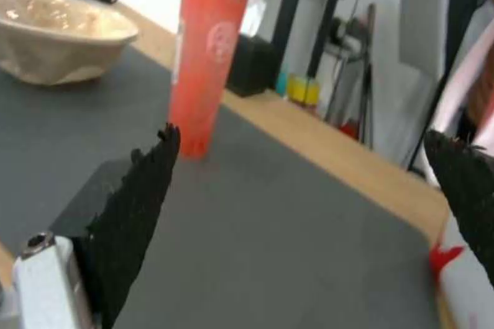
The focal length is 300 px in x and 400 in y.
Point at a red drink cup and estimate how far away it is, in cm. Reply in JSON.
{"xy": [214, 5], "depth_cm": 33.6}
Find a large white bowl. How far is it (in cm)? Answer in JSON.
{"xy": [46, 36], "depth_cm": 35.0}
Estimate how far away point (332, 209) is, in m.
0.481
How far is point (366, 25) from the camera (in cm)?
244.3
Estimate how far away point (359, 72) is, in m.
2.591
